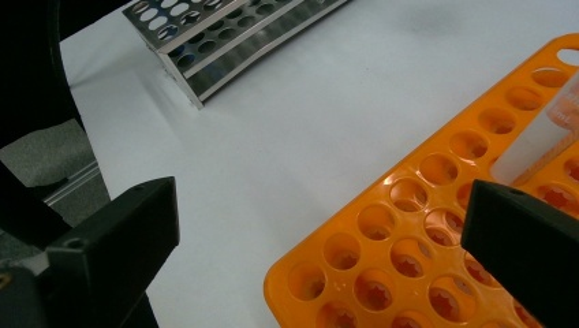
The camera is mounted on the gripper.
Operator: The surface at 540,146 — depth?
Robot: Approximately 4.7 inches
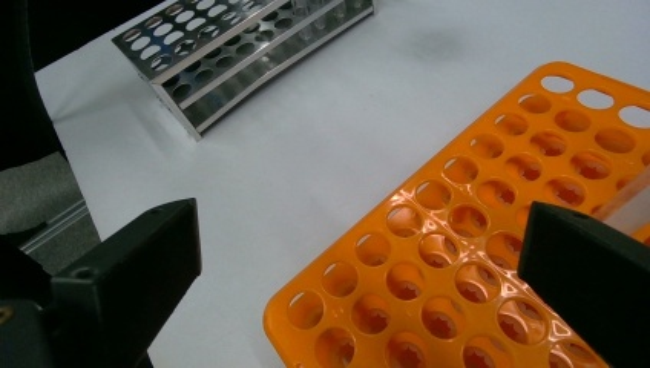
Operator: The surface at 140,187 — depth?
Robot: Approximately 11.8 inches
